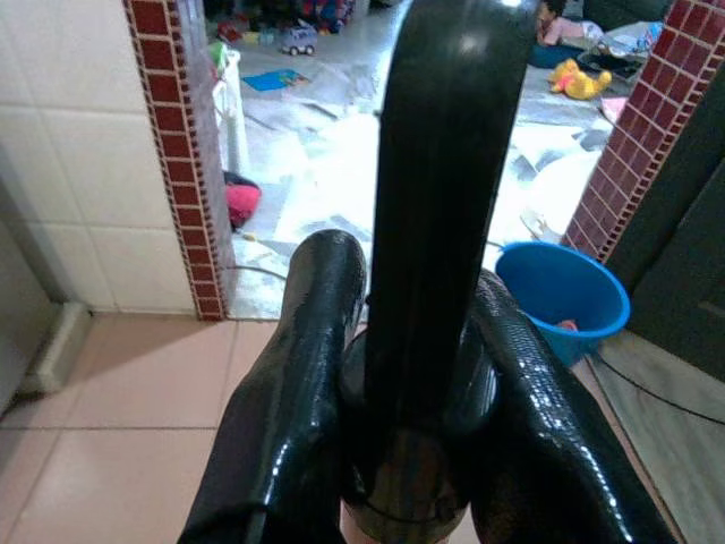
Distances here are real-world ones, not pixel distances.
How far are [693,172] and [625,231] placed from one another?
16.1 cm

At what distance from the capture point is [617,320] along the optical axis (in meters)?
0.828

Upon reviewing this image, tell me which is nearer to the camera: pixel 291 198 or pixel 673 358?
pixel 673 358

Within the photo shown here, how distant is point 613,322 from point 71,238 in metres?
1.024

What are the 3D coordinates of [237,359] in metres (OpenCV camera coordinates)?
(-0.276, 0.189, 0.967)

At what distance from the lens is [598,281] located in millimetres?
919

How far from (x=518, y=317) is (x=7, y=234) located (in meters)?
0.948

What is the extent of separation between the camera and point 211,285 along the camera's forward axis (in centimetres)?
96.1

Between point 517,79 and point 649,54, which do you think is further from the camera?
point 649,54

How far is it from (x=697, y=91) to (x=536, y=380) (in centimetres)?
95.8

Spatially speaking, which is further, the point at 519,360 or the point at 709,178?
the point at 709,178

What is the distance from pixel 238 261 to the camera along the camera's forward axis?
1206 millimetres

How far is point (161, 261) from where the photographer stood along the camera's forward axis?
917 millimetres

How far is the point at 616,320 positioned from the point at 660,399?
28.3 centimetres

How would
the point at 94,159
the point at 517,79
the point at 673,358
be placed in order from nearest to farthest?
the point at 517,79 < the point at 94,159 < the point at 673,358

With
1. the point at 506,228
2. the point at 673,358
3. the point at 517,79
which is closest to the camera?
the point at 517,79

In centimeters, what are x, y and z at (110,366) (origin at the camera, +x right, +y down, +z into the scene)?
(-51.9, 19.4, 91.7)

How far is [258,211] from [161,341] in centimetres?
53.1

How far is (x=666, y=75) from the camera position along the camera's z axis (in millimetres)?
845

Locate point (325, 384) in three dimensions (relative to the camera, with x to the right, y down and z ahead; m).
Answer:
(-0.006, 0.015, 0.061)

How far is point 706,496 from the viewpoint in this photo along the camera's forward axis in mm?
825

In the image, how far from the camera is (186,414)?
86.7 centimetres

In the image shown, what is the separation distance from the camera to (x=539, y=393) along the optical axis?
0.060 metres
